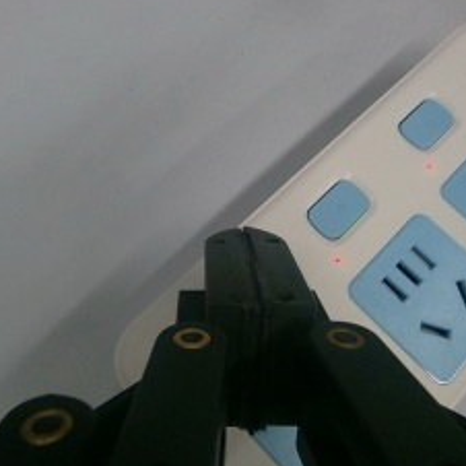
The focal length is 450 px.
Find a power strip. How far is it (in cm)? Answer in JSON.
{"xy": [436, 217], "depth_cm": 12.6}
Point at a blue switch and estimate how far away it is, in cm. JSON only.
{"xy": [429, 120], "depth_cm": 13.6}
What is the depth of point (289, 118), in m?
0.168
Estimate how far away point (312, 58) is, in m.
0.177
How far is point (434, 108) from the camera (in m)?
0.138
